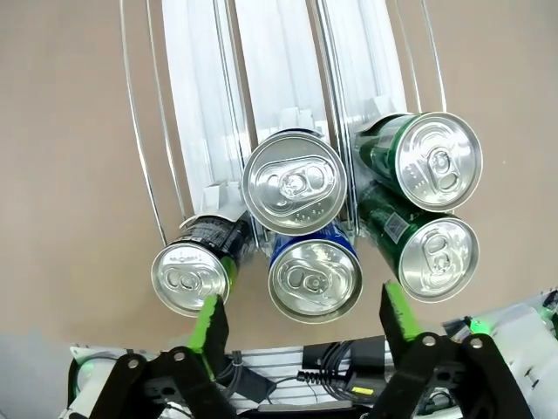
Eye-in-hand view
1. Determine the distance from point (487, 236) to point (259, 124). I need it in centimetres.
27.1 centimetres.
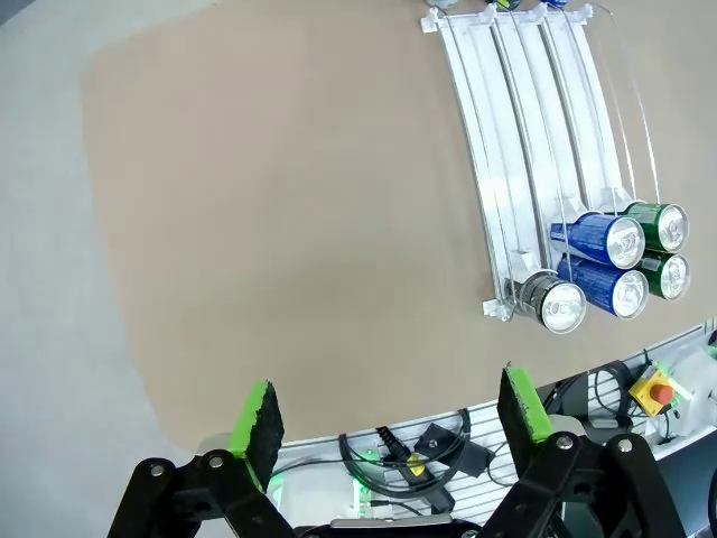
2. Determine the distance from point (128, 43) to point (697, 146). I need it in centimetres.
86.3 centimetres.
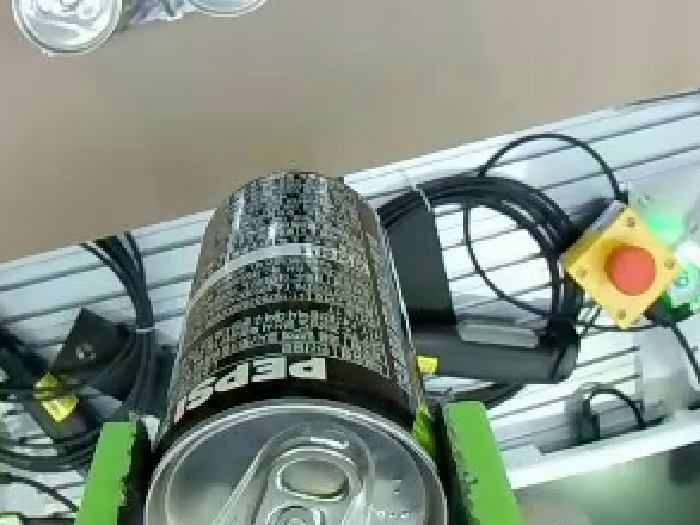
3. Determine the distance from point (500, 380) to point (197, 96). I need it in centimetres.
37.2 centimetres.
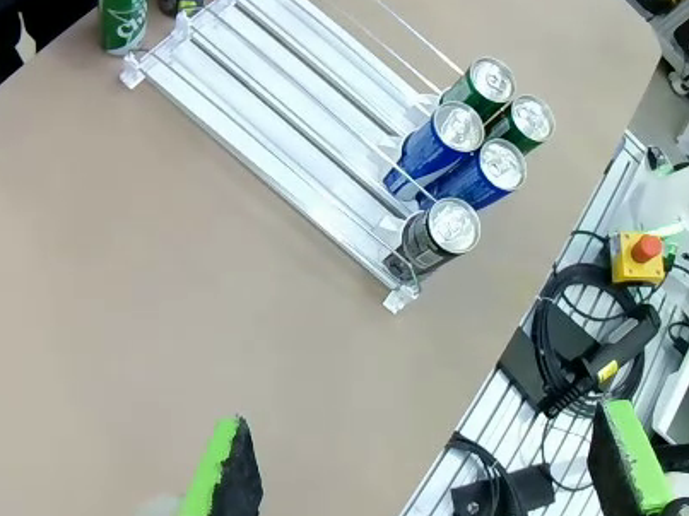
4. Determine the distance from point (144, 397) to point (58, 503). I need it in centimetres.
12.9 centimetres.
